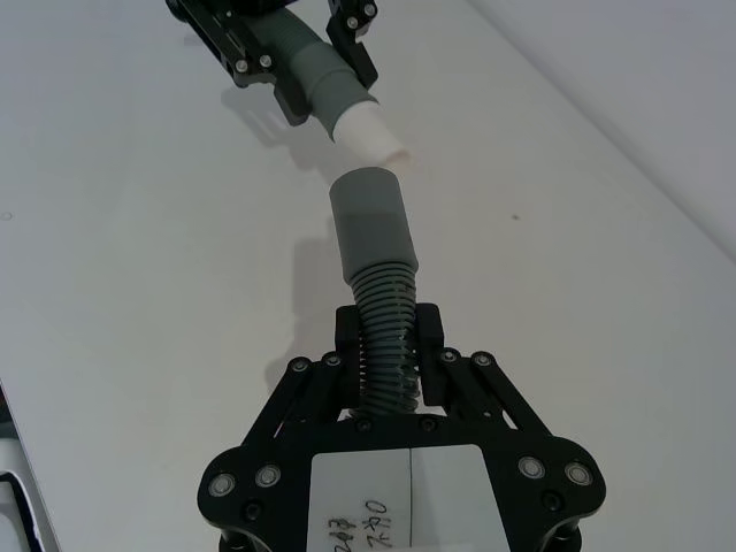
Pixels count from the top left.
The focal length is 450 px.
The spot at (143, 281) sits 22 centimetres from the camera.
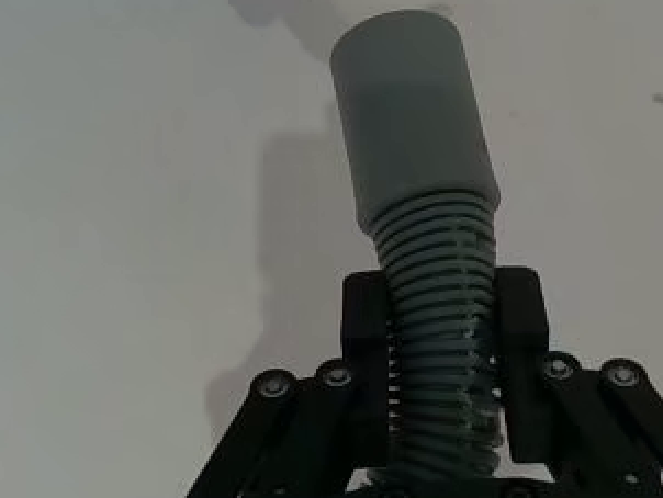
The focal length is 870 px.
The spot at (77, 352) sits 22 centimetres from the camera.
